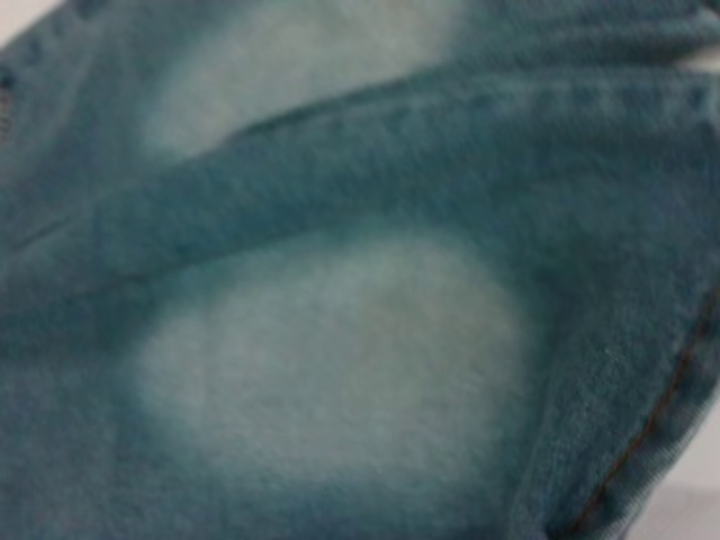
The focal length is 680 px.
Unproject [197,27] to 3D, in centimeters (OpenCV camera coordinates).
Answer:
(-8.7, -12.5, 35.3)

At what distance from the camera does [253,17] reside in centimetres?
33.5

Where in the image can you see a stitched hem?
(664, 416)

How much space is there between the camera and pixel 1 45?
43.7 cm

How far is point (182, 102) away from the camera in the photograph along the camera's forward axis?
13.55 inches

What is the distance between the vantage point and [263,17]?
13.05 inches

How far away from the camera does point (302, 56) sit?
31.2cm

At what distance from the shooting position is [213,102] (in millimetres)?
334

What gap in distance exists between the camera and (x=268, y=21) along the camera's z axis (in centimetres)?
32.9

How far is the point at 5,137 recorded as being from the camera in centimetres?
39.9
